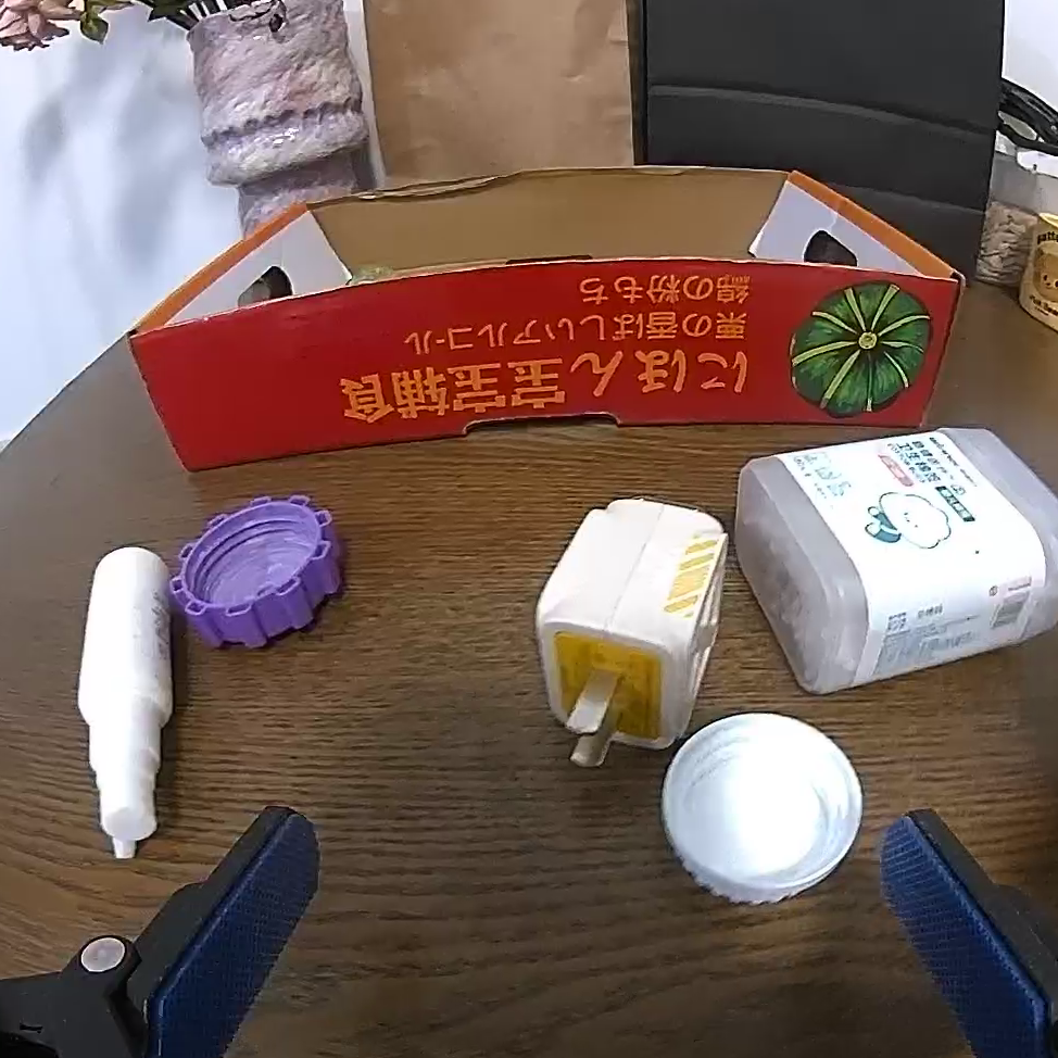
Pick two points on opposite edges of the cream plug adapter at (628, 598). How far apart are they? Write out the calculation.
Actual size ≈ 5.6 cm
Edge pixels: (609, 741), (642, 499)
Size in the image = √((642 − 609)² + (741 − 499)²) = 244 px
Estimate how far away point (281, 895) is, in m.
0.091
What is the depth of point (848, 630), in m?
0.140
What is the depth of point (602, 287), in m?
0.206
